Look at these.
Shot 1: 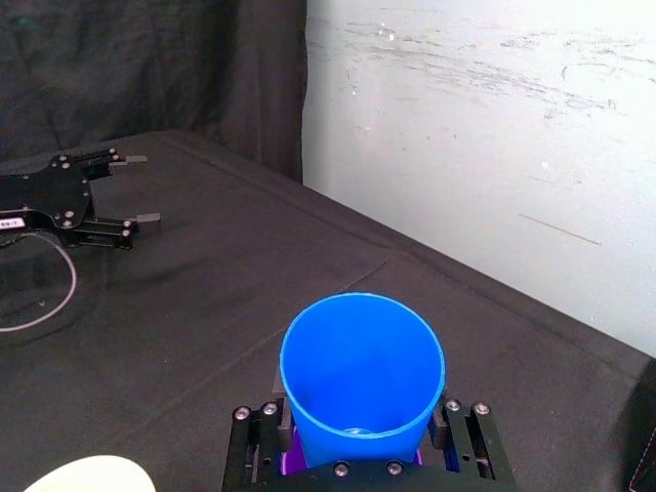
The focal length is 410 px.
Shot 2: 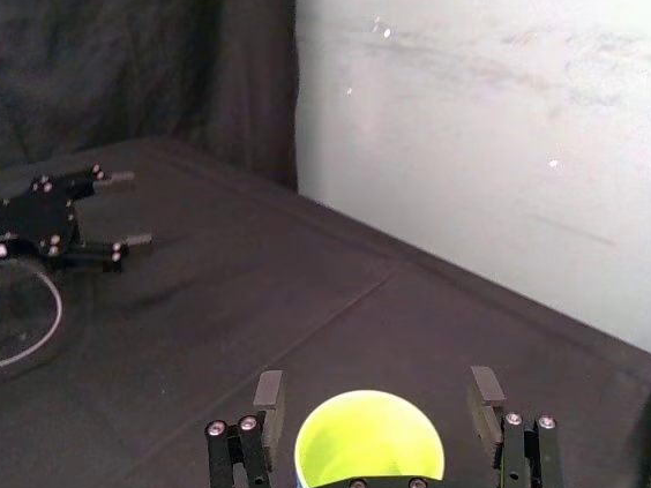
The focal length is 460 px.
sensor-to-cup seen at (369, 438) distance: 25.7 centimeters
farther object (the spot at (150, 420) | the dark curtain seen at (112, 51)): the dark curtain seen at (112, 51)
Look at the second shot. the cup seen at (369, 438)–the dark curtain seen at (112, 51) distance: 72.3 centimeters
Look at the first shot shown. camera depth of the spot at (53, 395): 29.9 centimeters
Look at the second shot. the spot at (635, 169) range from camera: 55.2 centimeters
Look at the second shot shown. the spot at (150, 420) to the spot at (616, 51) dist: 62.3 centimeters
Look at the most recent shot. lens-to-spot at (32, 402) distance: 34.8 centimeters
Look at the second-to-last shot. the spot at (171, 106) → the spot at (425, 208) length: 53.2 centimeters
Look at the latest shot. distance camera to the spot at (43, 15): 66.0 centimeters
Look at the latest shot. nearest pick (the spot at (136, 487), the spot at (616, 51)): the spot at (136, 487)
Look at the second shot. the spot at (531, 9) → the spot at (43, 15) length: 67.4 centimeters
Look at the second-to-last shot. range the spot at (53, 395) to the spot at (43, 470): 6.1 centimeters
